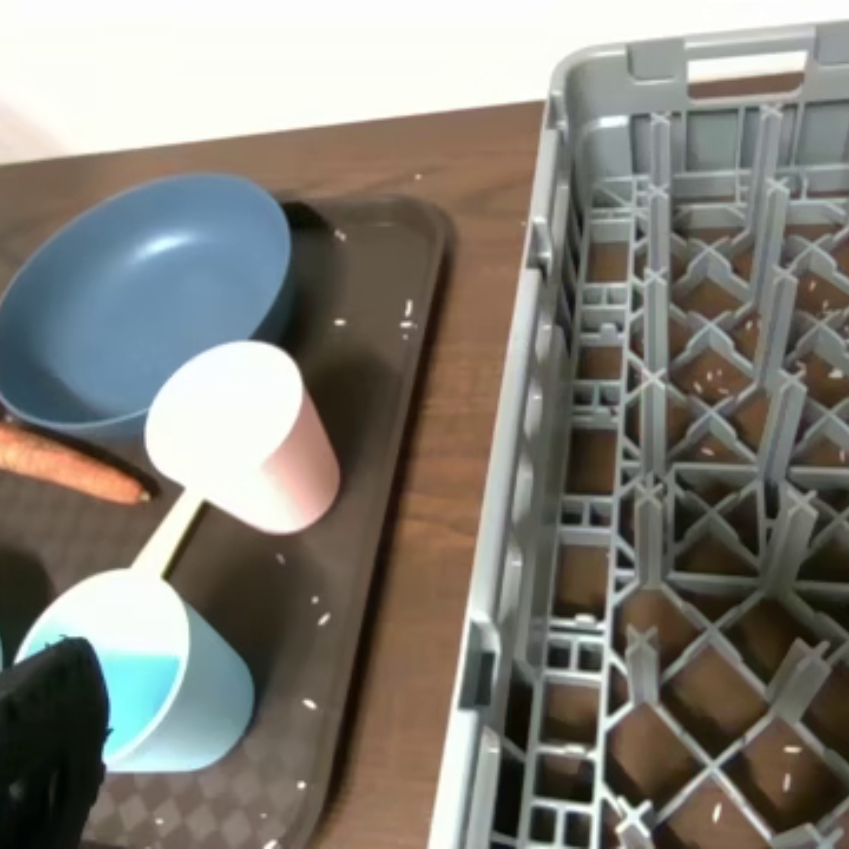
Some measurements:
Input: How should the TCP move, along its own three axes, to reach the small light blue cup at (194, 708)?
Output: left by 10.9 cm, then down by 15.8 cm, then forward by 15.4 cm
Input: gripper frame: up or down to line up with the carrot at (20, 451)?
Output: down
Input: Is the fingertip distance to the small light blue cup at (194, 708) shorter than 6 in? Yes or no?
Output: no
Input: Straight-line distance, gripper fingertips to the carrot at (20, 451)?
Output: about 44.1 cm
